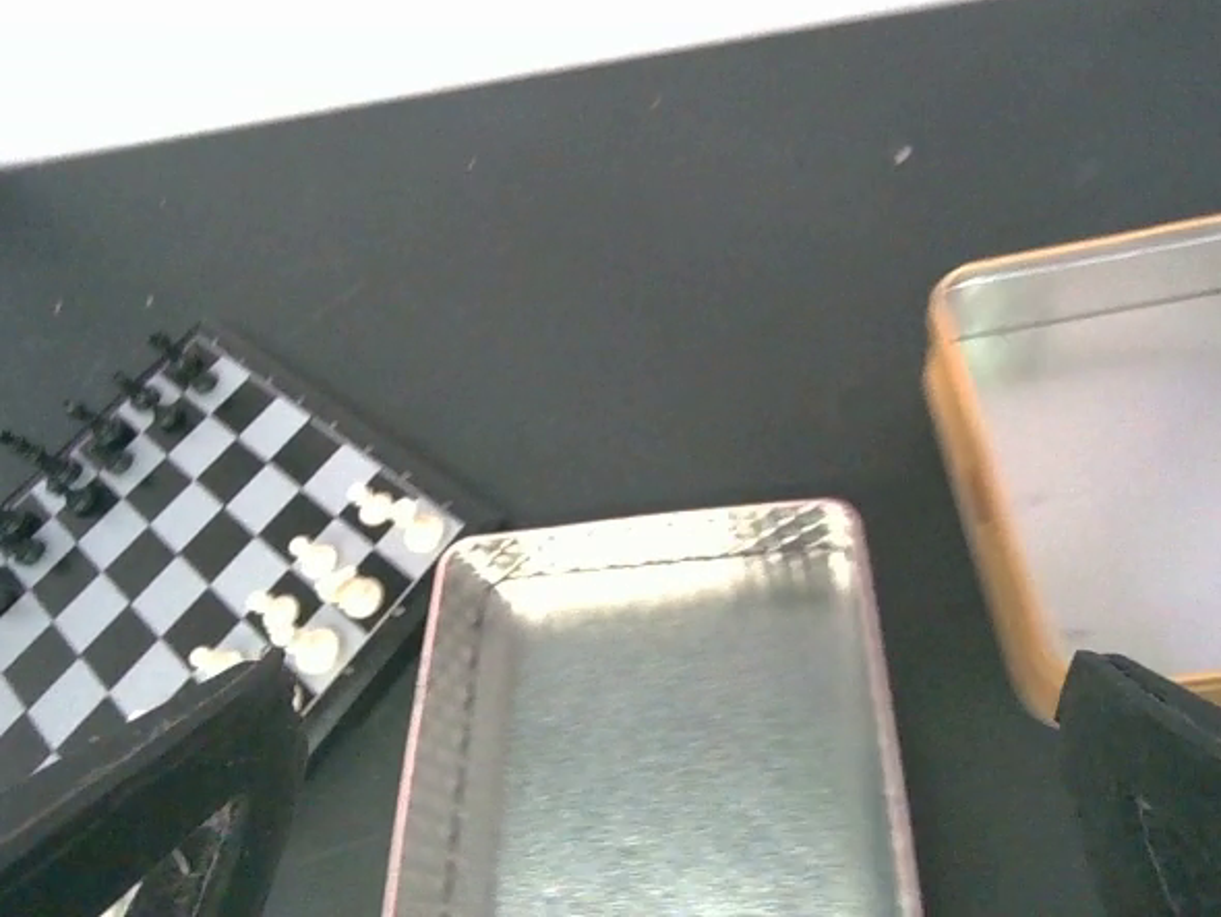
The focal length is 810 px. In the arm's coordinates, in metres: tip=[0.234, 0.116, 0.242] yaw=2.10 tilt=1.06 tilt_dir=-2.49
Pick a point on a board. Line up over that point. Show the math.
Board: pixel (135, 584)
Going straight down, the gripper lands at: (812, 883)
Offset right in the image ≈ -0.328 m
Offset up in the image ≈ 0.133 m
Image right, in the arm's axes = (cos(yaw), sin(yaw)) = (cos(2.10), sin(2.10)) = (-0.505, 0.863)
Image up, in the arm's axes = (-sin(yaw), cos(yaw)) = (-0.863, -0.505)
Move = offset right * image right + offset up * image up = -0.328 * (-0.505, 0.863) + 0.133 * (-0.863, -0.505) = (0.051, -0.350) m
Target = tip + move = (0.234, 0.116) + (0.051, -0.350) = (0.285, -0.234) m
Length of the move = sqrt(0.051^2 + (-0.350)^2) = 0.354 m
Lined up already (within 0.02 m)? 0.354 >= 0.02, so no
